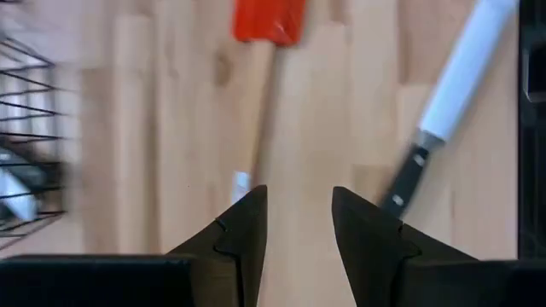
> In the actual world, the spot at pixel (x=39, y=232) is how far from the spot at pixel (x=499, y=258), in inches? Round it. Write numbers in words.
seventeen inches
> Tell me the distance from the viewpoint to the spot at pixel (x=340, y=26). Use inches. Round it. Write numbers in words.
ten inches
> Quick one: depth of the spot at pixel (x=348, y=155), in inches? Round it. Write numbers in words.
ten inches
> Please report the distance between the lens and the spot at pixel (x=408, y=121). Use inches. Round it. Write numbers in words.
nine inches
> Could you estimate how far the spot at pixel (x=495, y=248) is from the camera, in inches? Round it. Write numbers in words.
nine inches
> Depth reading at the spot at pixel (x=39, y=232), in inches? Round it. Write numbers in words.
eleven inches
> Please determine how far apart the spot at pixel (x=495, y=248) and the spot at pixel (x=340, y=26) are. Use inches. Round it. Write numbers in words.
nine inches
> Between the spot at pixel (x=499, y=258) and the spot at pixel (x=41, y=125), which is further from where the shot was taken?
the spot at pixel (x=41, y=125)
